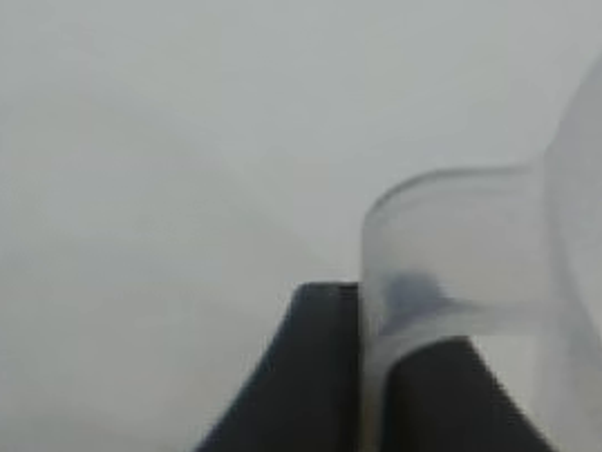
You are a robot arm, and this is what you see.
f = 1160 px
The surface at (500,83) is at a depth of 0.313 meters.
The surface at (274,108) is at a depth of 0.306 meters.
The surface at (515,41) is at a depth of 0.323 meters.
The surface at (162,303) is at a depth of 0.272 meters.
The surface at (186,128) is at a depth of 0.301 meters.
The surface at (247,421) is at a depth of 0.093 meters.
